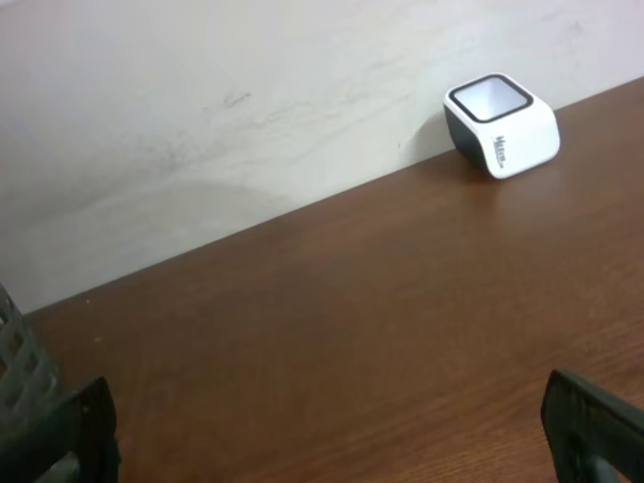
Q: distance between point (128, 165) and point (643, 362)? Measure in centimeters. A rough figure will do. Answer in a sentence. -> It comes to 60 cm.
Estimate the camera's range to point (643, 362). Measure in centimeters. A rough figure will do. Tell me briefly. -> Roughly 25 cm from the viewpoint.
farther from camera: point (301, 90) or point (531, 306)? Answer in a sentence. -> It would be point (301, 90).
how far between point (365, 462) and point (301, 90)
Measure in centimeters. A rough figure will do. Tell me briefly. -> Roughly 46 cm in a straight line.
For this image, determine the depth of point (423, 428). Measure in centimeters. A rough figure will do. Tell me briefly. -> 27 cm or so.
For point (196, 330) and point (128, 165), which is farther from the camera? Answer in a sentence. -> Point (128, 165) is further.
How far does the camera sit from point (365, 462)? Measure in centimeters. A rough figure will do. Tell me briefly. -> Estimated at 27 cm.
